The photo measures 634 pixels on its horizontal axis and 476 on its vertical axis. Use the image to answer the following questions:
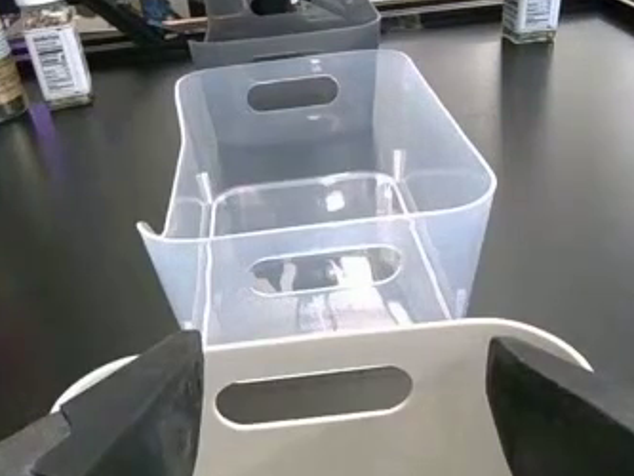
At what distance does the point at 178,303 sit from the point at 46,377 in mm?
94

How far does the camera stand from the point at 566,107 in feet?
1.66

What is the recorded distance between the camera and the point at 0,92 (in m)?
0.59

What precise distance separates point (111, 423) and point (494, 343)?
0.223 ft

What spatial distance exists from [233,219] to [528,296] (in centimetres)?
18.8

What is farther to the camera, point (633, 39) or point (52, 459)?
point (633, 39)

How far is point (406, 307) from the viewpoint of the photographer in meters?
0.26

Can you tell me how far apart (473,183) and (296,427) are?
132 millimetres

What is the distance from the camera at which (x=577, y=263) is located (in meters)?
0.32

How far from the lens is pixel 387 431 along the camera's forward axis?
197 millimetres

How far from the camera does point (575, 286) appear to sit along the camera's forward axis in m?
0.31

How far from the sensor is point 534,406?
92 millimetres

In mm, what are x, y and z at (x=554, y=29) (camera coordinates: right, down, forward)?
(245, -215, 649)

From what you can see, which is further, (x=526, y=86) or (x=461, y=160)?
(x=526, y=86)

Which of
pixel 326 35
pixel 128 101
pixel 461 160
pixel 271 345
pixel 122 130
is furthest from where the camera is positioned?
pixel 128 101

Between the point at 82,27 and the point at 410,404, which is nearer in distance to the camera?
the point at 410,404

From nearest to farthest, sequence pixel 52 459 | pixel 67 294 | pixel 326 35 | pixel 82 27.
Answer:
pixel 52 459 → pixel 67 294 → pixel 326 35 → pixel 82 27

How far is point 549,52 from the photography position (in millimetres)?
621

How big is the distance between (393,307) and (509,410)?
0.15 metres

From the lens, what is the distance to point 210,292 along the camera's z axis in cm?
23.8

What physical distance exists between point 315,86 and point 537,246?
0.17 meters

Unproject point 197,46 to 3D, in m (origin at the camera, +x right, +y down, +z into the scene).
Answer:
(-0.083, -0.132, 0.427)

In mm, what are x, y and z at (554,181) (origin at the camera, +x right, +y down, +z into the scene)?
(151, -35, 397)
